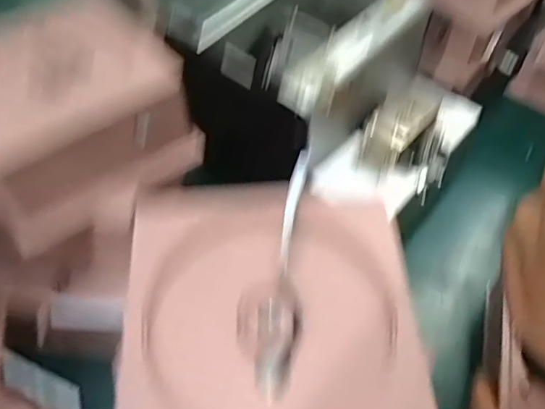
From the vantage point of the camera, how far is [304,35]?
0.33 meters

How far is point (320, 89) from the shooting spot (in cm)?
27.8

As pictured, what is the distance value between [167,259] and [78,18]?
0.17m

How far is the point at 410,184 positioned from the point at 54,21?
232 millimetres

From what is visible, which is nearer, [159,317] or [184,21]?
[159,317]

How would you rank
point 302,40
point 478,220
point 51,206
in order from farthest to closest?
point 478,220 > point 302,40 > point 51,206

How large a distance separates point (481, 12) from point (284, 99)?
16.2 cm

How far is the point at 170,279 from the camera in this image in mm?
196

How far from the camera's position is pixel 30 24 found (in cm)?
27.9

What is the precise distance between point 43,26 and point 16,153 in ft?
0.31

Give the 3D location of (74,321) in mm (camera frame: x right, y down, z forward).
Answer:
(-118, 70, 297)

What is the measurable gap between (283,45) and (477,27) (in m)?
0.13

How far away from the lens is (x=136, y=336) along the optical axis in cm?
17.9

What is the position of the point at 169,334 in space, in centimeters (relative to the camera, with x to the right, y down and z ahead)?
(-3.8, 4.7, 18.2)

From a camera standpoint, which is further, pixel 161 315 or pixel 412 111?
pixel 412 111

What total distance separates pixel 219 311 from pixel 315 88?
0.14m

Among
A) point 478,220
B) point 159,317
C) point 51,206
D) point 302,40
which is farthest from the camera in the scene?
point 478,220

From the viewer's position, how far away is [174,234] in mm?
206

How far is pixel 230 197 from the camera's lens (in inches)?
8.42

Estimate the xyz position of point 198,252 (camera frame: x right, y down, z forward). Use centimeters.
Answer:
(-3.0, 1.9, 20.3)

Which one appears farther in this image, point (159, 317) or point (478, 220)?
point (478, 220)

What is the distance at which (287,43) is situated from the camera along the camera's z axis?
1.108 ft

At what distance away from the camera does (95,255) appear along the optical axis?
30.9cm
